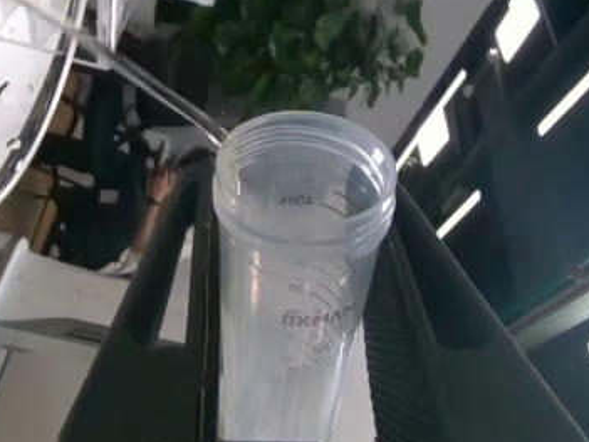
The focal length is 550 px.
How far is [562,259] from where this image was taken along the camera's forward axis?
4.051 meters

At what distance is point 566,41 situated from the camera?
4.366 m

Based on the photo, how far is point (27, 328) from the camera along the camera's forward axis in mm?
1769

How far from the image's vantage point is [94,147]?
1.940 m

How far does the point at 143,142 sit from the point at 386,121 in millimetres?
1895

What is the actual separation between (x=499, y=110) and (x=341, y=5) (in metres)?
2.742

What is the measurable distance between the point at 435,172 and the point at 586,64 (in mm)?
1953

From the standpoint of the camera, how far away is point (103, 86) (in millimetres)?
1790

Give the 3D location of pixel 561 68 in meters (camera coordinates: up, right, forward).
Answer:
(1.182, 2.047, 4.363)

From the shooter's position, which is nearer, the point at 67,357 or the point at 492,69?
the point at 67,357

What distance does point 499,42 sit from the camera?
5.197m

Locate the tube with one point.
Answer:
(299, 286)

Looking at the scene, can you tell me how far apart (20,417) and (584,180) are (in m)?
3.911

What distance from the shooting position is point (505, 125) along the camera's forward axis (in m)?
4.908

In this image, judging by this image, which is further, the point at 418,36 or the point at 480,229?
the point at 480,229

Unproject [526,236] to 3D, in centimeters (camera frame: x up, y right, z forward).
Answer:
(-11.5, 179.6, 443.9)

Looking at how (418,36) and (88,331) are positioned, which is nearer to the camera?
(88,331)

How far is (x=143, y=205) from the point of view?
230.9cm
